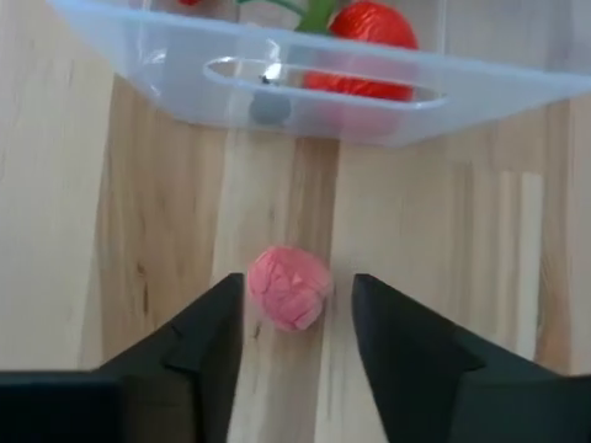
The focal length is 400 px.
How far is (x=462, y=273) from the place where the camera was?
16.1 cm

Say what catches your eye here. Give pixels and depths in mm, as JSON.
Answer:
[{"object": "small pink ball", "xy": [289, 286], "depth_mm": 129}]

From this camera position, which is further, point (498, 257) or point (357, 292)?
point (498, 257)

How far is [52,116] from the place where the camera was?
0.455 feet

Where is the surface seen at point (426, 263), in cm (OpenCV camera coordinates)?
(5.1, 1.7, 15.9)

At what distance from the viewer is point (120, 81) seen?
0.144 m

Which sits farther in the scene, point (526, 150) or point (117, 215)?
point (526, 150)

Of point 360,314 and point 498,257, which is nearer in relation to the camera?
point 360,314

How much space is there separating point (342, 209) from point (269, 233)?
0.030m

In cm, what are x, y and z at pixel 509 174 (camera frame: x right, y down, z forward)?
(8.7, -1.9, 16.7)

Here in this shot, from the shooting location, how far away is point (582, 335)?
169mm

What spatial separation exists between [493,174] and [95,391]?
0.551ft

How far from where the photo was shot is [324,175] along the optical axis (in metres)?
0.154

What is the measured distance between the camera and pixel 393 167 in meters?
0.159

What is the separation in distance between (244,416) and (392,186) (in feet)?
0.339

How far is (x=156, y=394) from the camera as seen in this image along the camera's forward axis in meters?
0.041

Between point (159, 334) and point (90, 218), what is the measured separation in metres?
0.088

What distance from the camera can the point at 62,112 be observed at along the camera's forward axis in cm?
13.9
